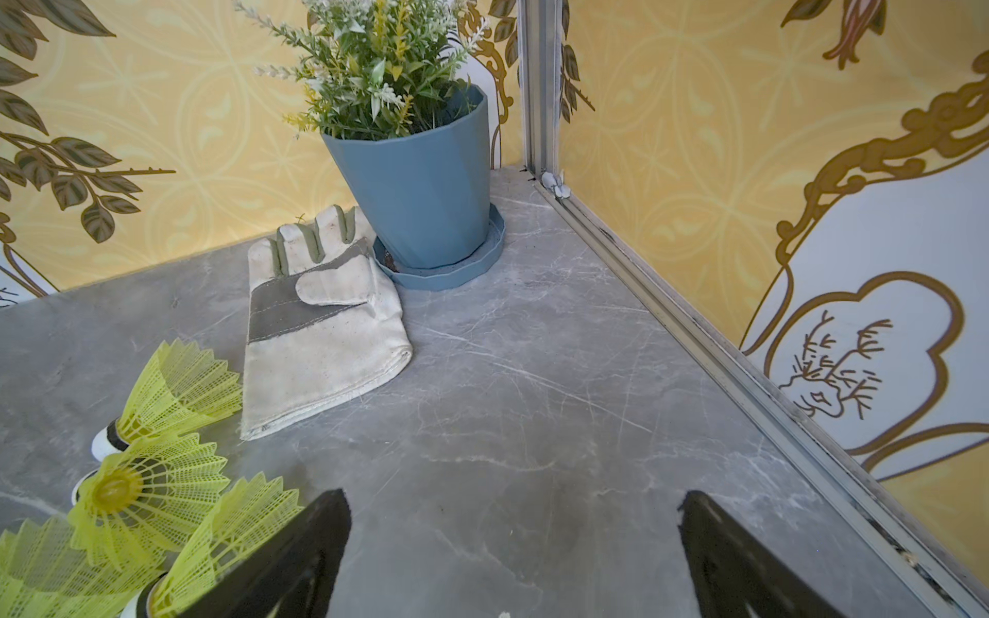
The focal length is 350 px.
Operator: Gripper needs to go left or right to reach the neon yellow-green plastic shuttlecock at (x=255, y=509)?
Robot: left
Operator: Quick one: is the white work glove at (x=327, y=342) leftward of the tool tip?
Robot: yes
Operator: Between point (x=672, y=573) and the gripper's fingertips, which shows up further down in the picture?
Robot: point (x=672, y=573)
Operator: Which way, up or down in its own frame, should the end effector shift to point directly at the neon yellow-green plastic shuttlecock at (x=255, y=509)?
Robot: down
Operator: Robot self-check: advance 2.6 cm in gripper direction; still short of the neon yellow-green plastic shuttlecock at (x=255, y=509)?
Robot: yes
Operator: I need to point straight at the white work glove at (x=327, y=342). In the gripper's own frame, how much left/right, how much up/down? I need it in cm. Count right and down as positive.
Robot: (-15.4, 6.6)
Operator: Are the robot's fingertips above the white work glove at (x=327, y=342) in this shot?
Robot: no
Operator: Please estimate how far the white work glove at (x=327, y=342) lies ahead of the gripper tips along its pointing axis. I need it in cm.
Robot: 19.0
